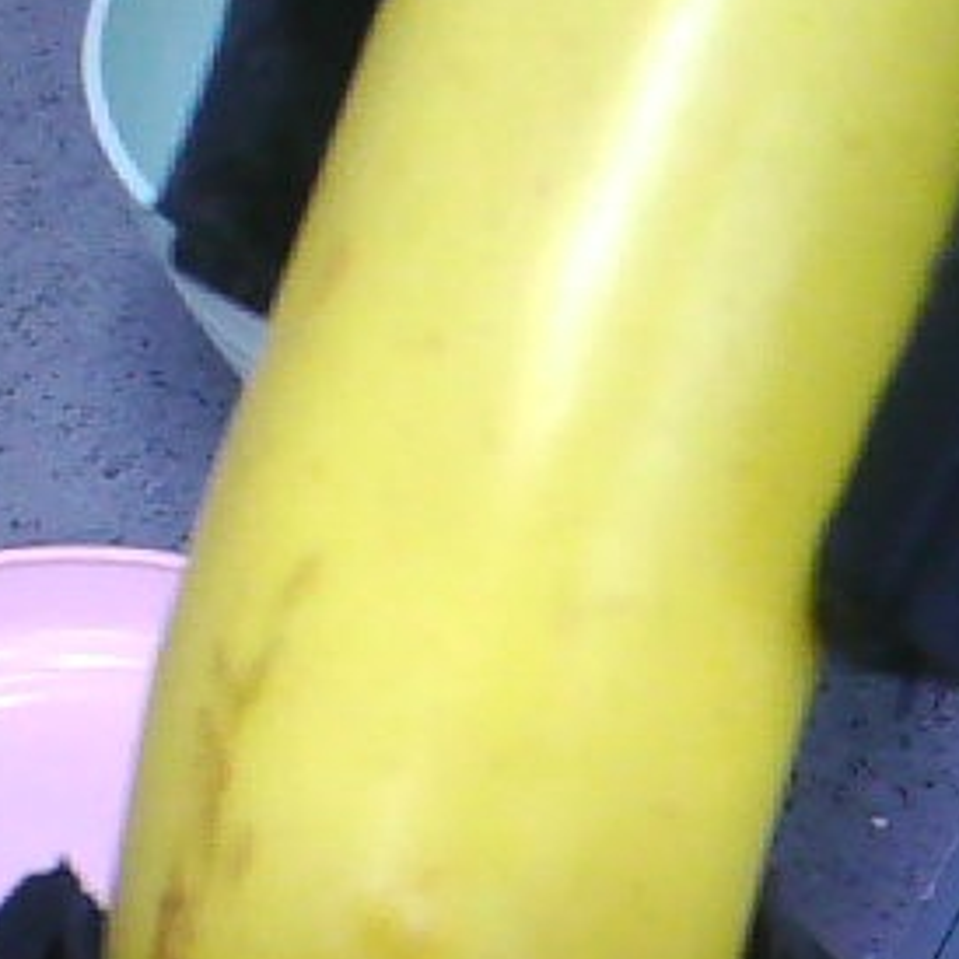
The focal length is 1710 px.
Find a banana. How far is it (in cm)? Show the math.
Location: (488, 663)
Endpoints: (176, 619), (788, 757)
Size in pixels = √((788 - 176)² + (757 - 619)²) = 627 px
Real size ≈ 3.5 cm
Distance = focal length · real size / size in pixels = 1710 · 3.5 / 627 = 9.5 cm
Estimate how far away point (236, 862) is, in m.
0.089
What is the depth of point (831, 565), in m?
0.089
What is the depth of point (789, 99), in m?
0.088
